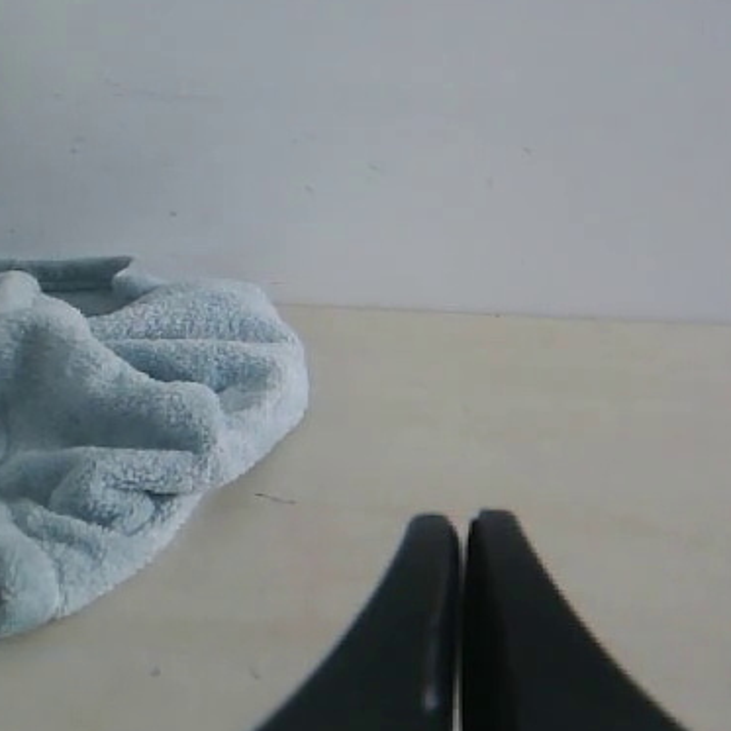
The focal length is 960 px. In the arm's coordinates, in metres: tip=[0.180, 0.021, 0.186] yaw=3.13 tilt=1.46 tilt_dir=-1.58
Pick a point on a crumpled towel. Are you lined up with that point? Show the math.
Crumpled towel: pixel (63, 424)
Where the gripper would land if lowered straight down: below the picture
Gap right in the picture ≈ -0.188 m
Gap up in the picture ≈ 0.298 m
Picture right, in the arm's axes = (cos(yaw), sin(yaw)) = (cos(3.13), sin(3.13)) = (-1.000, 0.012)
Picture up, in the arm's axes = (-sin(yaw), cos(yaw)) = (-0.012, -1.000)
Move = gap right × picture right + gap up × picture up = -0.188 × (-1.000, 0.012) + 0.298 × (-0.012, -1.000) = (0.184, -0.300) m
Goal = tip + move = (0.180, 0.021) + (0.184, -0.300) = (0.364, -0.279) m
Distance to move = √(0.184² + (-0.300)²) = 0.352 m
Lined up (within 0.02 m)? 0.352 ≥ 0.02, so no
